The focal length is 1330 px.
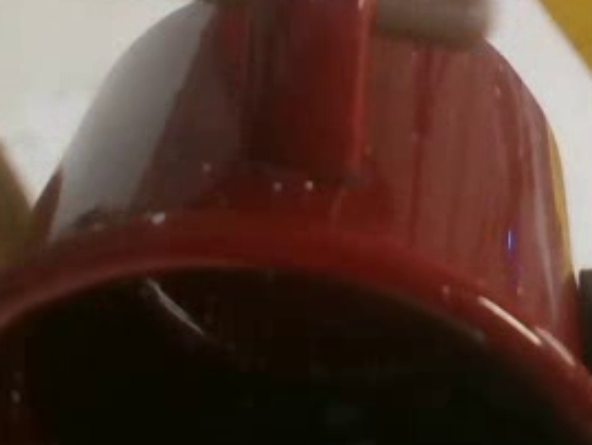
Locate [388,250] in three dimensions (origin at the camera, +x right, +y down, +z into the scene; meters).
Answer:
(0.009, 0.003, 0.126)

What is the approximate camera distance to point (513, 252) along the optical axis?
0.140m

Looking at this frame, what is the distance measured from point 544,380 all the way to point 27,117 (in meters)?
0.236

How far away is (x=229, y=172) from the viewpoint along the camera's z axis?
134 mm

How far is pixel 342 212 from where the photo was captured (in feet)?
0.423

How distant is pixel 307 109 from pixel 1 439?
0.065 m

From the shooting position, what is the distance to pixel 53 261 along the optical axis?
0.423 ft

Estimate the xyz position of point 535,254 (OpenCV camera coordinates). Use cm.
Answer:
(2.6, 0.3, 14.5)

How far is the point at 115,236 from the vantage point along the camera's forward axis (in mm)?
127

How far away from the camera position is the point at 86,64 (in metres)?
0.364

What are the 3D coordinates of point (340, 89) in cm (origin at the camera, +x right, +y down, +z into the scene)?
(0.4, -1.3, 13.1)

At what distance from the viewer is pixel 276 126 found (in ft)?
0.436

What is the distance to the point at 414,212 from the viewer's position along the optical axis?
134 millimetres

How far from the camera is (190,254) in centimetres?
12.5
